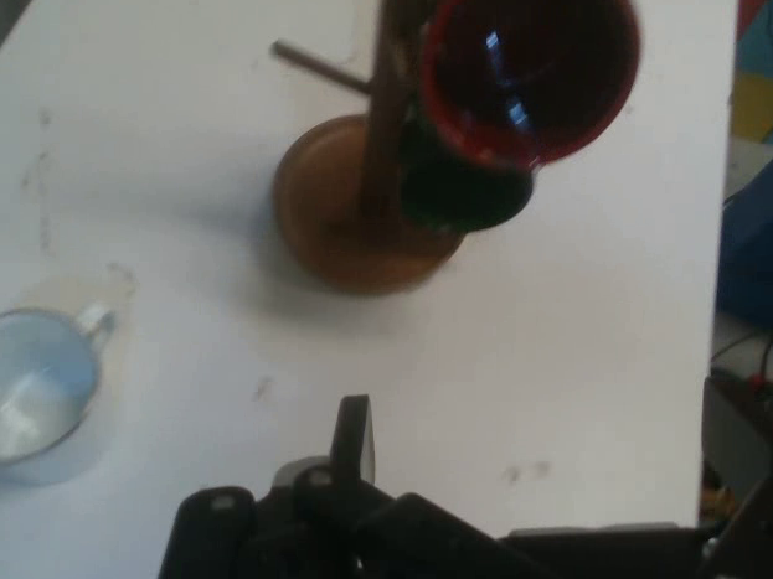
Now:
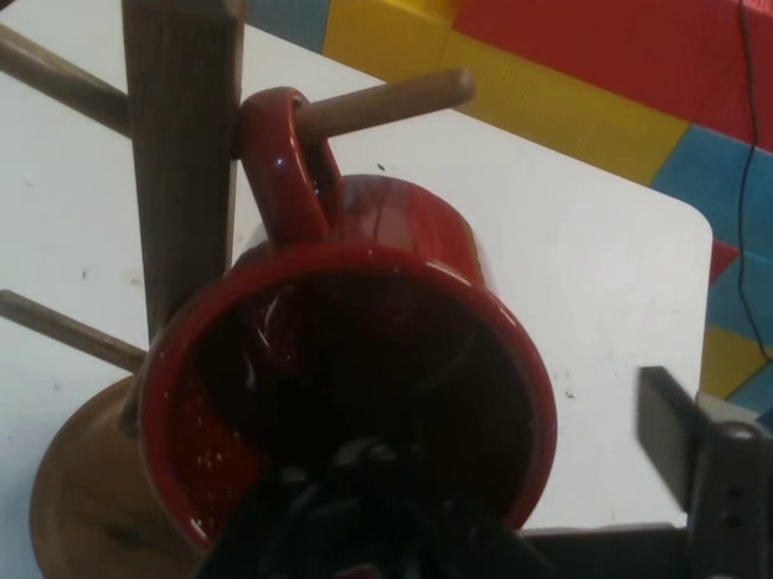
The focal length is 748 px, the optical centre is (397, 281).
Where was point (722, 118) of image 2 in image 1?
out of view
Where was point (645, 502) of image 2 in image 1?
[692, 179]
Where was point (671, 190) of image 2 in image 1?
out of view
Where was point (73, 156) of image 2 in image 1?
out of view
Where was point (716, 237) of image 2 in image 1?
out of view
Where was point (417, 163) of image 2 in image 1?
out of view
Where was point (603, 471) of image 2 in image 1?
[659, 161]
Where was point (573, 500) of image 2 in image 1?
[638, 182]
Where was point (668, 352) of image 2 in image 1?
[705, 70]
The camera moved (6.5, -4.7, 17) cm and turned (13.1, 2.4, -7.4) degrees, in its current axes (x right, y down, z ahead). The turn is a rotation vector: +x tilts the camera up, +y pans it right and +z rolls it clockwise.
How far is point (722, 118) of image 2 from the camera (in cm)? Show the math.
Same point in image 1: out of view, so can't triangulate
Estimated depth ≈ 91.8 cm
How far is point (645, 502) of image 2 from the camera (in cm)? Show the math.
Same point in image 1: (692, 179)
Lens distortion: small
Corrected for the turn = (692, 179) rotated by (-13.1, -2.4, 7.4) degrees = (656, 387)
Parallax in y = 387 − 502 = -115 px
Pixels from centre = 387 − 281 = 106 px
Depth = (focal length × move down − pixels from centre × move ahead) ÷ parallax = (748 × (-4.7) − 106 × 17) ÷ (-115) = (-3515.6 − 1802) ÷ (-115) = -5317.6 ÷ (-115) = 46.2 cm
